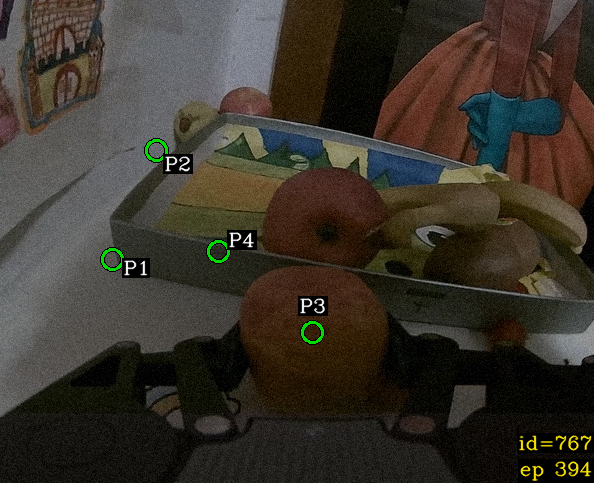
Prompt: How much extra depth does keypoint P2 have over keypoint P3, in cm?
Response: 22.8 centimeters.

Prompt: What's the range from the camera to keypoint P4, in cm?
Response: 18.0 centimeters.

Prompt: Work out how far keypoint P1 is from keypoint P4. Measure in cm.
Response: 8.2 centimeters.

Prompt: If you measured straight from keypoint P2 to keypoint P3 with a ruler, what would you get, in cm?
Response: 30.0 centimeters.

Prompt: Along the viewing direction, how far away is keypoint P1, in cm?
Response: 20.3 centimeters.

